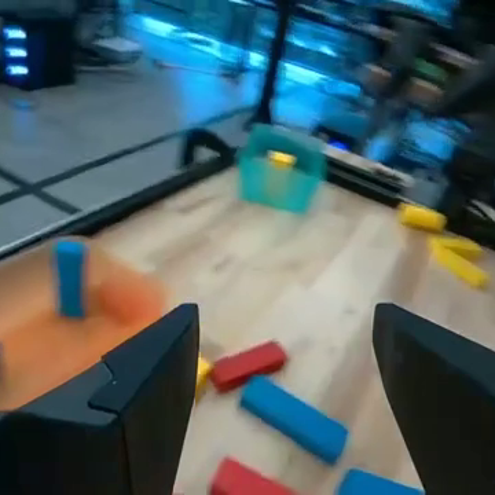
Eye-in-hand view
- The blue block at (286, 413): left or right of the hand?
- right
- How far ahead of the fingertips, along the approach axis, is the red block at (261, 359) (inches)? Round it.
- 10 inches
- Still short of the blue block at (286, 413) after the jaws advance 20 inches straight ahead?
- no
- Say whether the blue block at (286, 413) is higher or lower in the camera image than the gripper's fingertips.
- lower
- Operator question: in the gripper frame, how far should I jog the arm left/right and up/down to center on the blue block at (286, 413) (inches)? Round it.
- right: 1 inch; down: 8 inches
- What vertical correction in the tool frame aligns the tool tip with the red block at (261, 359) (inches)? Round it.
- down: 7 inches
